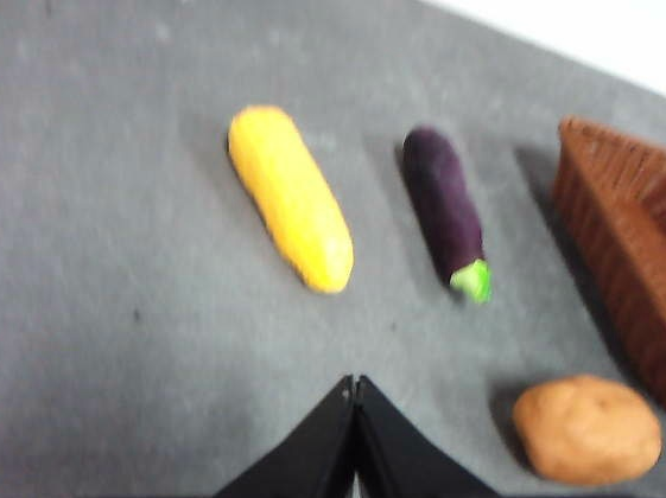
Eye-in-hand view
**The gripper needs to line up with the eggplant at <442, 205>; what side-to-side move does that take in centimetres?**
I'd say 6.2 centimeters to the right.

**From this vantage point, how far off is the eggplant at <442, 205> in centimetres?**
I'd say 38.0 centimeters.

